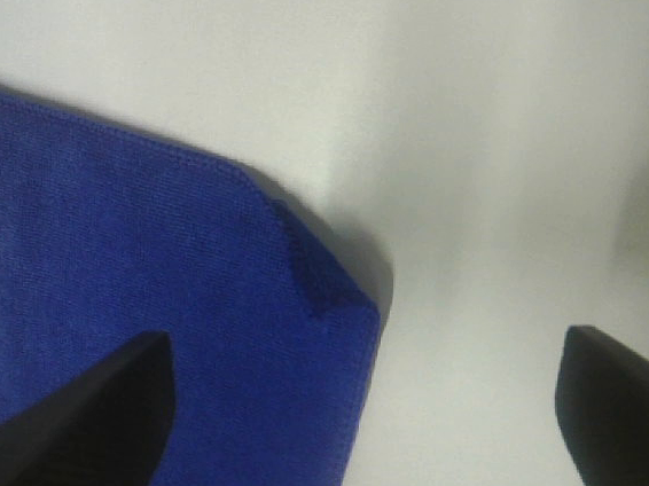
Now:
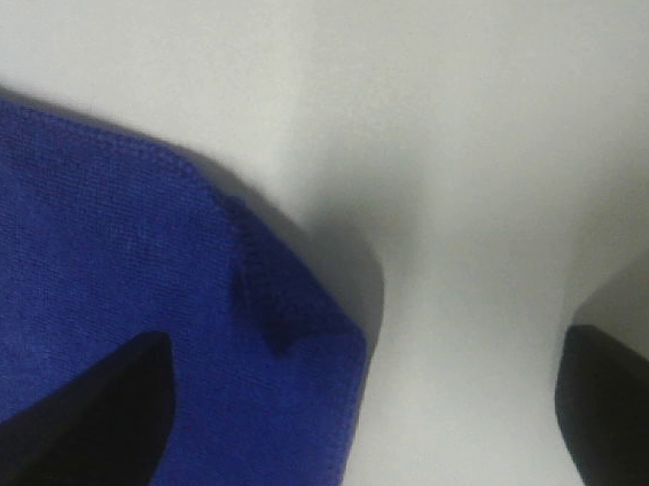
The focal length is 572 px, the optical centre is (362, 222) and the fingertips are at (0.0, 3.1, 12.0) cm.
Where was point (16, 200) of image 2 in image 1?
[94, 202]
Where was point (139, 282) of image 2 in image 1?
[194, 270]
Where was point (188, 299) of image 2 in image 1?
[234, 284]
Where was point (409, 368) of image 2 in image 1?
[415, 339]
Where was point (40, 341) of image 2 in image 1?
[102, 322]
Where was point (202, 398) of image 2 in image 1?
[240, 369]
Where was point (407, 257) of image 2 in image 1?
[416, 248]
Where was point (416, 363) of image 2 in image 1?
[421, 335]
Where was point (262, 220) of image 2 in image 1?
[300, 218]
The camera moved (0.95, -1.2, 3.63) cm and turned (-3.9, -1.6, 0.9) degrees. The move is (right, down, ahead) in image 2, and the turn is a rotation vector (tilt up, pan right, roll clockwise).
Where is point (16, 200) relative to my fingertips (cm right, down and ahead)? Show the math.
In image 1: (94, 202)
Lens distortion: small
With the camera's turn undone = (94, 202) rotated by (3.9, 1.6, -0.9) degrees = (112, 167)
Parallax in x = 112 − 16 = 96 px
Pixels from centre = 112 − 362 = -250 px
Depth = (focal length × move right − pixels from centre × move ahead) ÷ parallax = (572 × 0.95 − (-250) × 3.63) ÷ 96 = (543.4 − (-907.5)) ÷ 96 = 1450.9 ÷ 96 = 15.1 cm
Right of the camera = (x − centre x) × depth ÷ focal length = (16 − 362) × 15.1 ÷ 572 = -9.1 cm
Down from the camera = (y − centre y) × depth ÷ focal length = (200 − 222) × 15.1 ÷ 572 = -0.6 cm
Offset = (right, down, depth) − fingertips = (-9.1, -0.6, 15.1) − (0.0, 3.1, 12.0) = (-9.1, -3.7, 3.1) cm
Between the fingers? no
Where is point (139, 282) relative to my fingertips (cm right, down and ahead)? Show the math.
In image 1: (194, 270)
Lens distortion: small
With the camera's turn undone = (194, 270) rotated by (3.9, 1.6, -0.9) degrees = (212, 233)
Parallax in x = 212 − 139 = 73 px
Pixels from centre = 212 − 362 = -150 px
Depth = (focal length × move right − pixels from centre × move ahead) ÷ parallax = (572 × 0.95 − (-150) × 3.63) ÷ 73 = (543.4 − (-544.5)) ÷ 73 = 1087.9 ÷ 73 = 14.9 cm
Right of the camera = (x − centre x) × depth ÷ focal length = (139 − 362) × 14.9 ÷ 572 = -5.8 cm
Down from the camera = (y − centre y) × depth ÷ focal length = (282 − 222) × 14.9 ÷ 572 = 1.6 cm
Offset = (right, down, depth) − fingertips = (-5.8, 1.6, 14.9) − (0.0, 3.1, 12.0) = (-5.8, -1.5, 2.9) cm
Between the fingers? no
